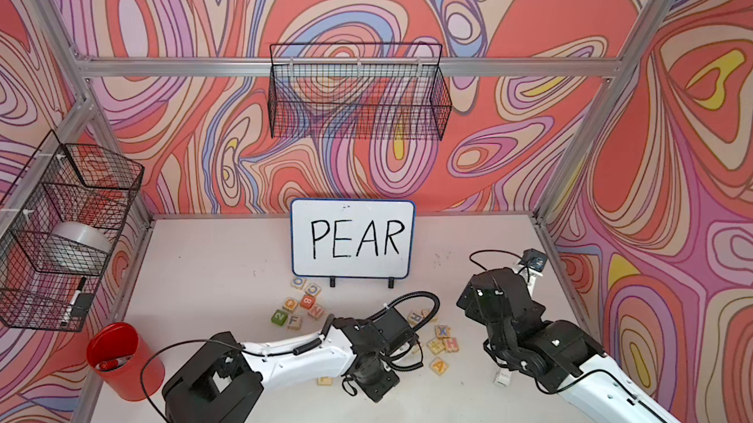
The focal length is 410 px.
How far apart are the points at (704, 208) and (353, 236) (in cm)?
66.3
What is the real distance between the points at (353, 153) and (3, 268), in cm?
79.9
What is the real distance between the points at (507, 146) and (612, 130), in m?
0.229
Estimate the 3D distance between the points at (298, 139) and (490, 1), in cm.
51.9
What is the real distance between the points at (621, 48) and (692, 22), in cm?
13.8
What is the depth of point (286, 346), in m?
0.544
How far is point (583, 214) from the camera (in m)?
1.077
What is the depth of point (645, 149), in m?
0.862
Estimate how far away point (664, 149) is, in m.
0.814
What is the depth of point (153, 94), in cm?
97.4
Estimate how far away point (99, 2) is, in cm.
82.1
